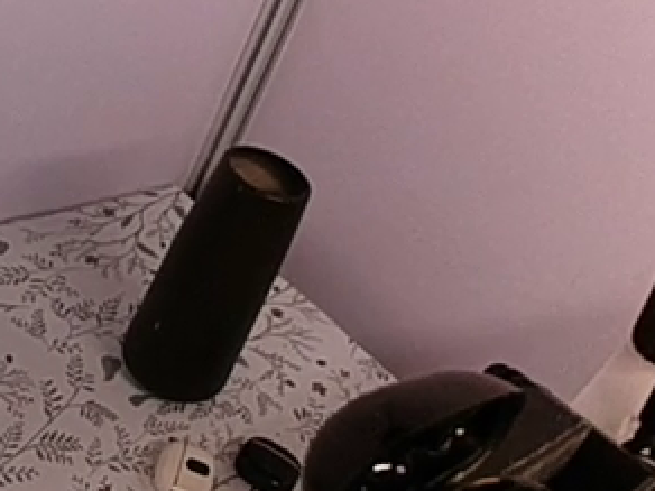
Prompt: Along the viewing direction, how far away is the surface at (436, 429)?
A: 16.5 centimeters B: 23.2 centimeters C: 11.8 centimeters D: 32.5 centimeters
Response: C: 11.8 centimeters

Prompt: Along the viewing direction, how far away is the surface at (404, 312)?
A: 124.3 centimeters B: 183.7 centimeters C: 84.2 centimeters
Response: C: 84.2 centimeters

Prompt: Along the viewing direction, how far away is the surface at (344, 362)?
A: 54.4 centimeters B: 112.7 centimeters C: 78.3 centimeters D: 37.8 centimeters
Response: C: 78.3 centimeters

Prompt: Along the viewing direction, how far away is the surface at (126, 301)?
A: 70.0 centimeters B: 107.0 centimeters
Response: A: 70.0 centimeters

Prompt: Along the viewing direction, how far away is the surface at (292, 133)?
A: 133.2 centimeters B: 87.9 centimeters C: 201.7 centimeters D: 58.0 centimeters
Response: B: 87.9 centimeters

Prompt: Along the viewing direction, how far away is the surface at (245, 214)?
A: 105.6 centimeters B: 54.2 centimeters
Response: B: 54.2 centimeters

Prompt: the depth at the surface at (133, 290)?
A: 22.8 centimeters B: 72.0 centimeters C: 40.6 centimeters D: 12.9 centimeters
Response: B: 72.0 centimeters

Prompt: Can you estimate how far the surface at (133, 290) is from the surface at (344, 362)?
A: 8.3 centimeters B: 22.7 centimeters C: 13.7 centimeters D: 37.6 centimeters
Response: B: 22.7 centimeters

